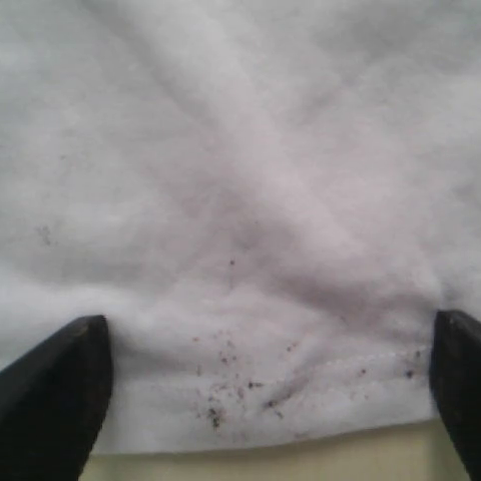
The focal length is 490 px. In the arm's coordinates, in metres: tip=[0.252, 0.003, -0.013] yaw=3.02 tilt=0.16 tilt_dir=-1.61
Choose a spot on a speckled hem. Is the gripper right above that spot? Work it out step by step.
Speckled hem: pixel (269, 375)
Where the gripper would land: (273, 347)
Offset right in the picture ≈ -0.001 m
Offset up in the picture ≈ -0.007 m
Picture right, in the arm's axes = (cos(yaw), sin(yaw)) = (cos(3.02), sin(3.02)) = (-0.993, 0.121)
Picture up, in the arm's axes = (-sin(yaw), cos(yaw)) = (-0.121, -0.993)
Move = offset right × picture right + offset up × picture up = -0.001 × (-0.993, 0.121) + (-0.007) × (-0.121, -0.993) = (0.002, 0.007) m
Goal = tip + move = (0.252, 0.003) + (0.002, 0.007) = (0.254, 0.010) m
Length of the move = √(0.002² + 0.007²) = 0.007 m
Lined up (within 0.02 m)? 0.007 < 0.02, so yes
